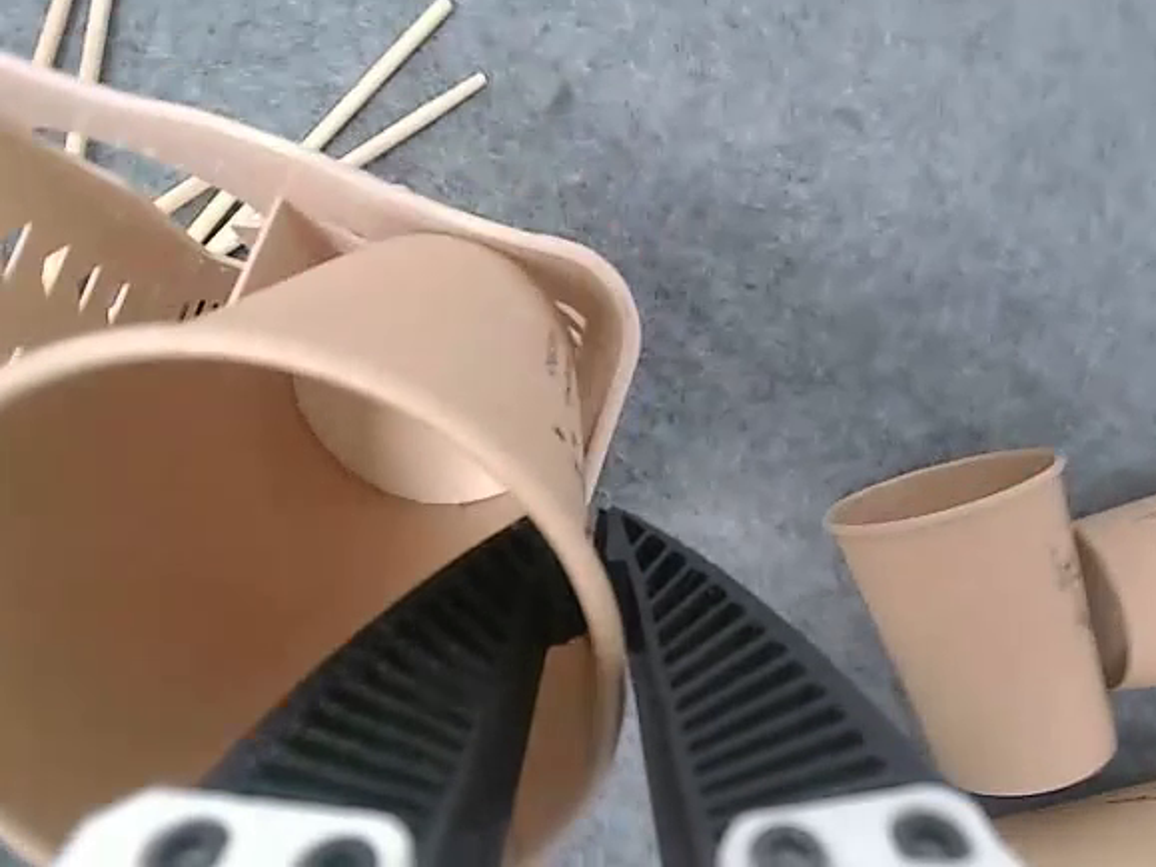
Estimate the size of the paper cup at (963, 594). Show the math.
True size ≈ 10.2 cm
Opposite edges: (939, 465), (1001, 793)
Size in the image = √((1001 - 939)² + (793 - 465)²) = 334 px
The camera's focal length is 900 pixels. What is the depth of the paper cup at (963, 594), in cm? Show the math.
Distance from the camera = focal length × true size / size in the image = 900 × 10.2 / 334 = 27.5 cm
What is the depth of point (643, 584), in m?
0.111
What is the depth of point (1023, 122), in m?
0.353
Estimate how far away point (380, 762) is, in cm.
8.3
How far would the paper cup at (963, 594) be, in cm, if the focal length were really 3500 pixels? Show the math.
Distance from the camera = focal length × true size / size in the image = 3500 × 10.2 / 334 = 106.9 cm
